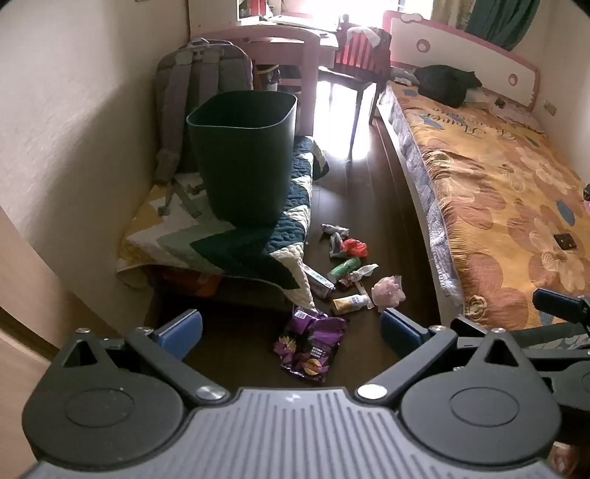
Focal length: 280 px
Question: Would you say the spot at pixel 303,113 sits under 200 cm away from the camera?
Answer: Yes

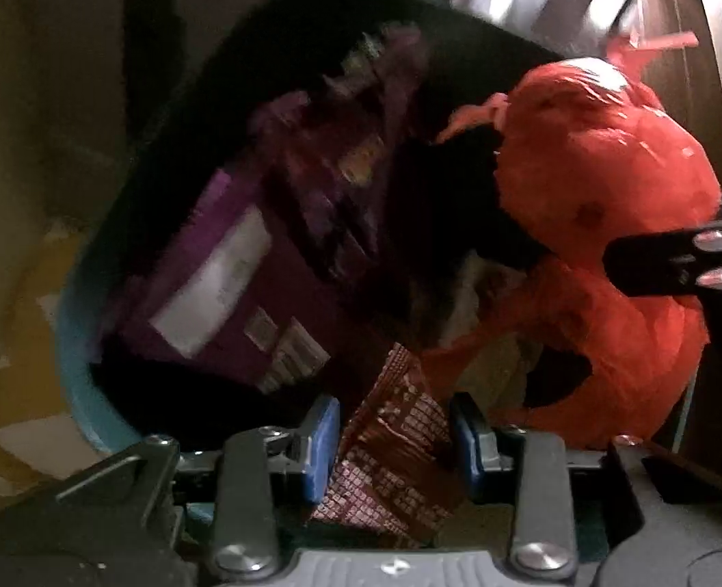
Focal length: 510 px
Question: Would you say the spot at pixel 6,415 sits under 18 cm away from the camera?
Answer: No

